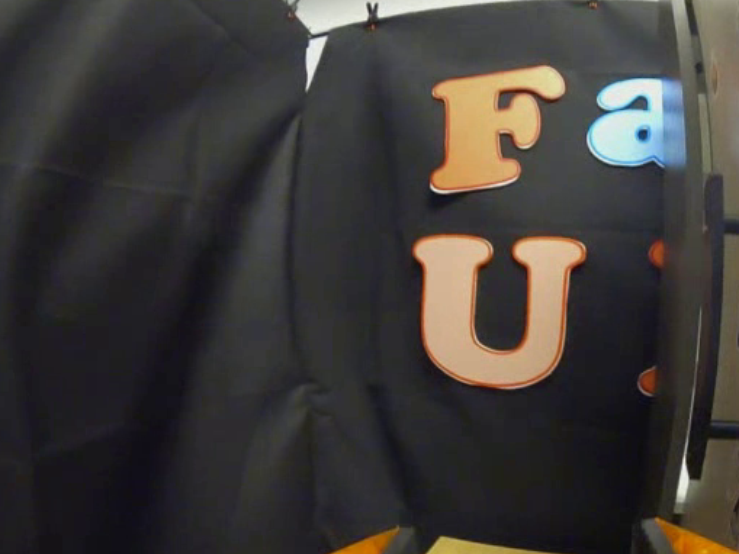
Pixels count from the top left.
The spot at (556, 183) appears at a camera distance of 82.8 centimeters.
The spot at (523, 400) and the spot at (691, 514) are 55.5 centimeters apart.
The camera sees the spot at (244, 206) at a depth of 90.8 centimeters.
Measured point to point, the spot at (556, 183) and the spot at (244, 206) are 61.4 centimeters apart.
The camera is separated from the spot at (250, 531) by 74.8 centimeters.
Along the camera's viewing axis, the spot at (492, 235) is 88.2 centimeters out.
Relative to the camera, the spot at (691, 514) sits at a depth of 26.7 centimeters.
